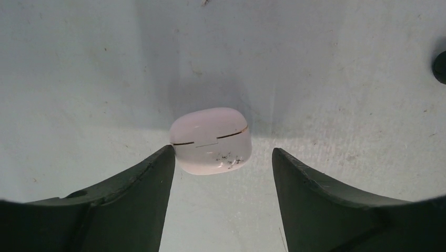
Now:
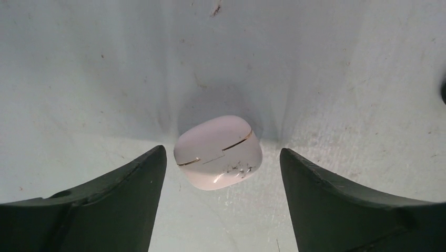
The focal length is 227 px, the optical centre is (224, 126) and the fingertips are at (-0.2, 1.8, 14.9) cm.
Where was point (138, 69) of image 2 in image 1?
[138, 59]
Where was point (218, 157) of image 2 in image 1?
[211, 143]
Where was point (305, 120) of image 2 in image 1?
[298, 103]
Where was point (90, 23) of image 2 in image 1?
[93, 19]
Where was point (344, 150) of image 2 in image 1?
[340, 132]
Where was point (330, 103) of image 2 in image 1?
[321, 84]
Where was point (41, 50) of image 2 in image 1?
[51, 46]
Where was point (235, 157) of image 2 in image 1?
[227, 147]
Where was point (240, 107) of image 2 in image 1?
[234, 92]
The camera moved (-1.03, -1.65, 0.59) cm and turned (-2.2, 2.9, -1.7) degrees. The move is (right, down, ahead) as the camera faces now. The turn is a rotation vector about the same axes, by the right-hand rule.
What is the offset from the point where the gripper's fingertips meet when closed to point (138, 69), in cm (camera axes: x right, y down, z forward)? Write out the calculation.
Match in image 1: (138, 59)
Lens distortion: small
Without the rotation = (138, 59) rotated by (2.2, -2.9, 1.7) degrees = (126, 45)
Parallax in y = 45 − 69 = -24 px
Pixels from centre = 45 − 126 = -81 px
Depth = (focal length × move down − pixels from centre × move ahead) / parallax = (227 × (-1.65) − (-81) × 0.59) / (-24) = (-374.55 − (-47.79)) / (-24) = -326.76 / (-24) = 13.6 cm
Right of the camera = (x − centre x) × depth / focal length = (138 − 224) × 13.6 / 227 = -5.2 cm
Down from the camera = (y − centre y) × depth / focal length = (69 − 126) × 13.6 / 227 = -3.4 cm
Offset = (right, down, depth) − fingertips = (-5.2, -3.4, 13.6) − (-0.2, 1.8, 14.9) = (-5.0, -5.2, -1.3) cm
Between the fingers? no
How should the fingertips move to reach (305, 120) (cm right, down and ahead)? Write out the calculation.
Match in image 1: (298, 103)
Lens distortion: small
Without the rotation = (298, 103) rotated by (2.2, -2.9, 1.7) degrees = (287, 97)
Parallax in y = 97 − 120 = -23 px
Pixels from centre = 97 − 126 = -29 px
Depth = (focal length × move down − pixels from centre × move ahead) / parallax = (227 × (-1.65) − (-29) × 0.59) / (-23) = (-374.55 − (-17.11)) / (-23) = -357.44 / (-23) = 15.5 cm
Right of the camera = (x − centre x) × depth / focal length = (305 − 224) × 15.5 / 227 = 5.5 cm
Down from the camera = (y − centre y) × depth / focal length = (120 − 126) × 15.5 / 227 = -0.4 cm
Offset = (right, down, depth) − fingertips = (5.5, -0.4, 15.5) − (-0.2, 1.8, 14.9) = (5.7, -2.2, 0.6) cm
Between the fingers? no
